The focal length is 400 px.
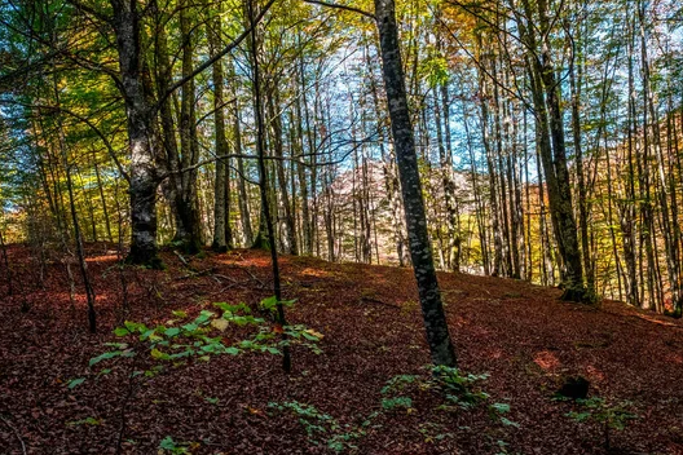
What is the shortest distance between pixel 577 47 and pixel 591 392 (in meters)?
13.0

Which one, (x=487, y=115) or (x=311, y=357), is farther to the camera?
(x=487, y=115)

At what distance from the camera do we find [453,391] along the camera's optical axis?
5.72m

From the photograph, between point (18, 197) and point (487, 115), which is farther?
point (487, 115)

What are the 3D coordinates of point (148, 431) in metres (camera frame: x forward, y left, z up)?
(3.97, 1.89, -1.99)

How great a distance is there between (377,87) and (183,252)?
12377 millimetres

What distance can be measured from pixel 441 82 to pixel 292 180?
509 inches

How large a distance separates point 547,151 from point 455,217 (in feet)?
20.8

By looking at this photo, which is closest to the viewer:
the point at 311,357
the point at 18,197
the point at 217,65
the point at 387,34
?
the point at 387,34

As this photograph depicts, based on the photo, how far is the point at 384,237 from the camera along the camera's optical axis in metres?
43.2

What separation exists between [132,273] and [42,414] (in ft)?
14.7

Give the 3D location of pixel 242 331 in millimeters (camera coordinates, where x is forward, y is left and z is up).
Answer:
(7031, 1724, -1814)

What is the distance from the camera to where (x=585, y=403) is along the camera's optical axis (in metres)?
6.20

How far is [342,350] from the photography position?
7.15m

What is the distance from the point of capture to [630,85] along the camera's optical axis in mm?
17170

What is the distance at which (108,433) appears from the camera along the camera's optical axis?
3.80 meters

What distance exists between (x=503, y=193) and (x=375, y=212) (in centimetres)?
1289

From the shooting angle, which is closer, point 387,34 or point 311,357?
point 387,34

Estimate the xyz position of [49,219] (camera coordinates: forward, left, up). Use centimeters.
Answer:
(786, 567, 17)

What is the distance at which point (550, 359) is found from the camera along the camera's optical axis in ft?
26.2

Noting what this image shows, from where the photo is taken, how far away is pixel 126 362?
5333 millimetres

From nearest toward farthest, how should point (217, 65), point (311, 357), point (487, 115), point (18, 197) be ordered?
point (311, 357), point (217, 65), point (18, 197), point (487, 115)

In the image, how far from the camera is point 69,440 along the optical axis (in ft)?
11.9
